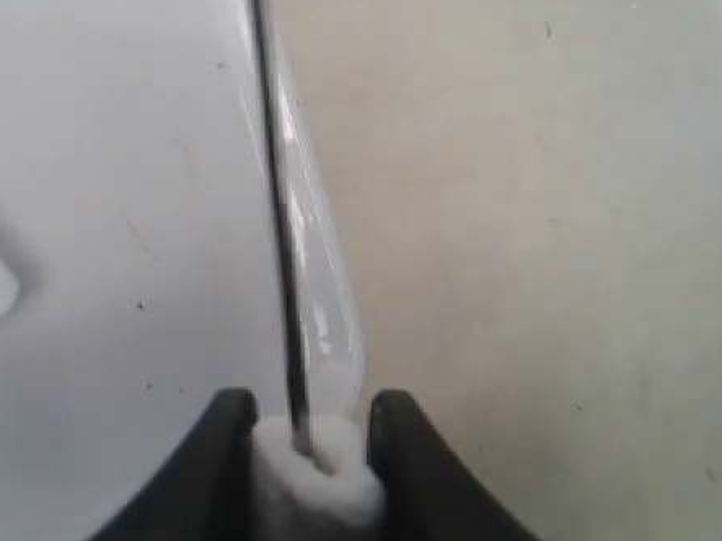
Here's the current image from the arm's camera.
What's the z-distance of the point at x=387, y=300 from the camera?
30.5 cm
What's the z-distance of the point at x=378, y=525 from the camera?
10.1 cm
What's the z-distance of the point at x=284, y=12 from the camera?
27.7 cm
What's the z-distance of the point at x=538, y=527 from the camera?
37.0 cm
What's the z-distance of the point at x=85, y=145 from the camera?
20.6 cm
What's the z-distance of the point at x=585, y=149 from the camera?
45.6 cm
